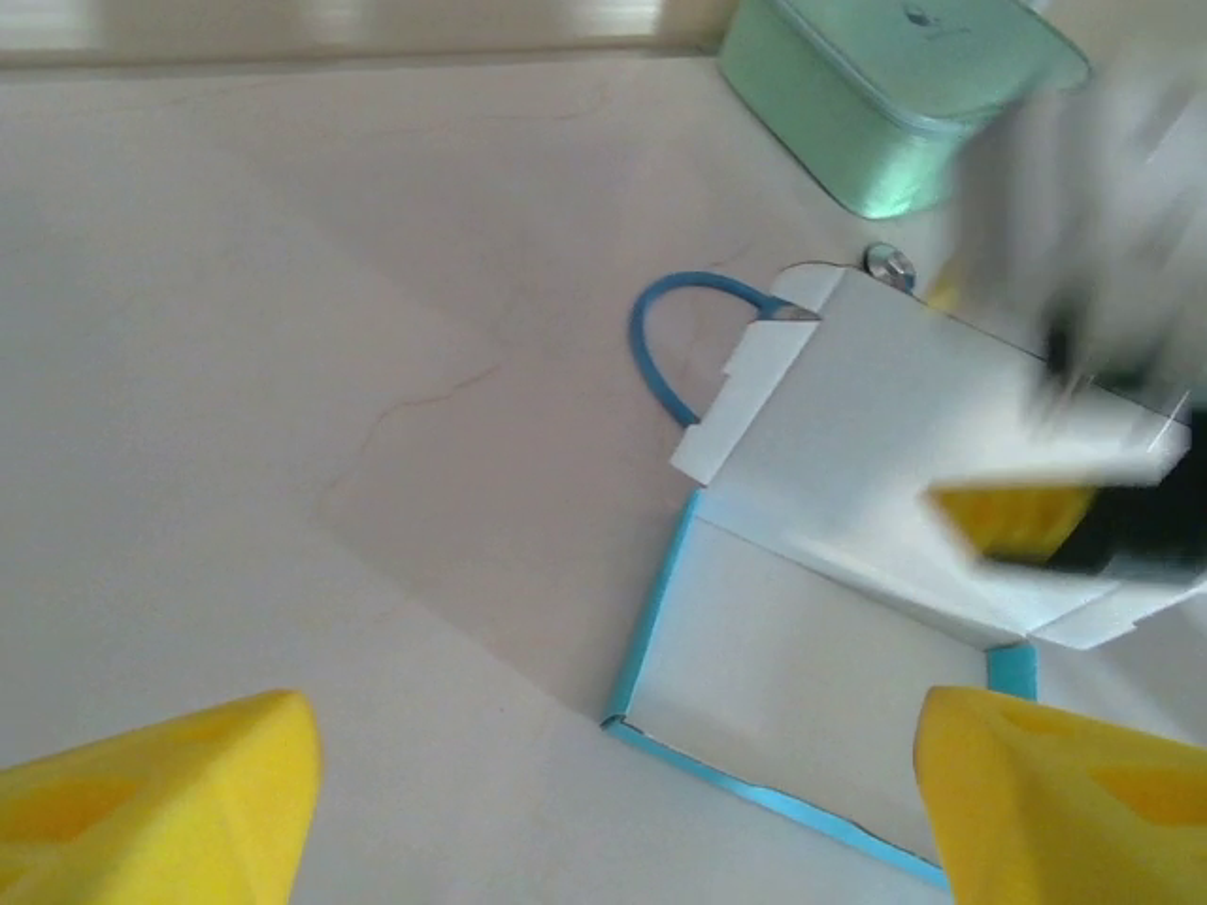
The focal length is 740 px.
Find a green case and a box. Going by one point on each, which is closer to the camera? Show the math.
Green case: at (874, 89), depth ≈ 52.1 cm
Box: at (815, 602), depth ≈ 40.5 cm
Depths: 40.5 < 52.1
Closer: box
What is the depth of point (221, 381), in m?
0.389
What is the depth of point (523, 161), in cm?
52.6
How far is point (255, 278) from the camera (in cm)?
42.6
